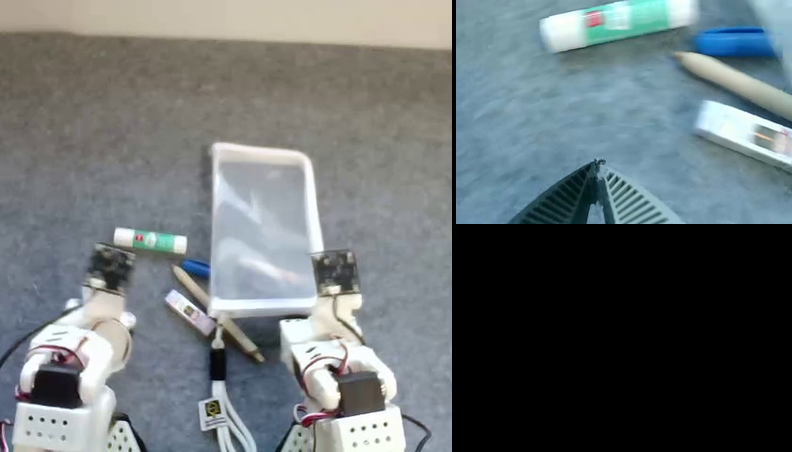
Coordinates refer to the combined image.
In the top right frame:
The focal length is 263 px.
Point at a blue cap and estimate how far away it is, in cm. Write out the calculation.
Location: (733, 42)
Edge pixels: (734, 27), (734, 56)
Span in the image = 56 - 27 = 29 px
True span: about 1.6 cm
Distance = focal length * true span / span in the image = 263 * 1.6 / 29 = 14.5 cm
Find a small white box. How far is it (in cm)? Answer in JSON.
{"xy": [745, 135], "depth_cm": 13.6}
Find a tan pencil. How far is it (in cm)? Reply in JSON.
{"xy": [745, 85], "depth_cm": 14.3}
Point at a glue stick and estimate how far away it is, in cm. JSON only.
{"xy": [619, 16], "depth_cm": 15.2}
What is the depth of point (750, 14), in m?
0.16
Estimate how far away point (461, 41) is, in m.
0.17
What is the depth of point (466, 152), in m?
0.16
